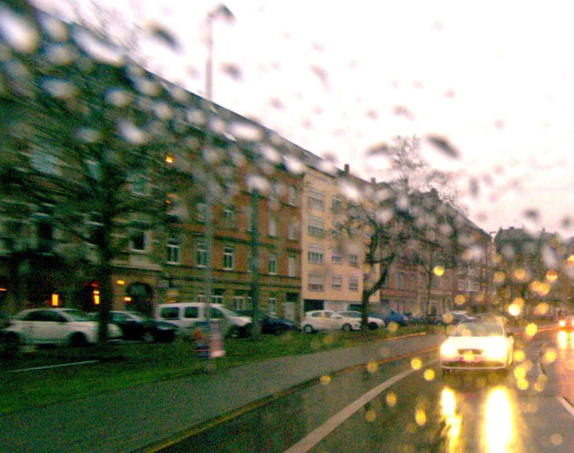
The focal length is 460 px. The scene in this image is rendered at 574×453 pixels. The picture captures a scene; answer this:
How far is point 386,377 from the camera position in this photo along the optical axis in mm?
11544

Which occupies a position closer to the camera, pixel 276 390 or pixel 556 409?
pixel 556 409

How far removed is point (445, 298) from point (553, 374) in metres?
59.0

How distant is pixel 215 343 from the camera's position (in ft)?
38.7

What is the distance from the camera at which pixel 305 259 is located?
1818 inches

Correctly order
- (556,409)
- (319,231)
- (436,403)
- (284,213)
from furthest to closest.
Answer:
(319,231) > (284,213) > (436,403) > (556,409)

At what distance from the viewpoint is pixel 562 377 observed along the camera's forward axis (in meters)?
9.70

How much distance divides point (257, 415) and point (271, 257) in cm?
3503

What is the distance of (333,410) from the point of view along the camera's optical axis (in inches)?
313

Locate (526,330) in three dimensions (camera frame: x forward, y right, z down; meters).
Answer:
(35.25, 20.20, 8.43)

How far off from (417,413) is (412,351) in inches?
499

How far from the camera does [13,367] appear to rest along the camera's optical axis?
1391cm

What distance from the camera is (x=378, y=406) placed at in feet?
26.4

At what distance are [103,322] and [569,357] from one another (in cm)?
1551

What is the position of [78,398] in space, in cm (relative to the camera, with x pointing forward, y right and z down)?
(943, -356, 315)

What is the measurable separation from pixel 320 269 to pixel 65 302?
881 inches

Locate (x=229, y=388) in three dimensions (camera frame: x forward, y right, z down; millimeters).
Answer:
(10056, -1150, 3373)

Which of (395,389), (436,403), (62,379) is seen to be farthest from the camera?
(62,379)

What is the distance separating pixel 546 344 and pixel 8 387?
67.7 ft

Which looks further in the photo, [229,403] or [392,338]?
[392,338]

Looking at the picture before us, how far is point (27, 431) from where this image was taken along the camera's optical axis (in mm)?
7140

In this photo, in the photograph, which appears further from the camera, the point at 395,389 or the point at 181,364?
the point at 181,364

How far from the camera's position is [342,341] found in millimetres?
22264
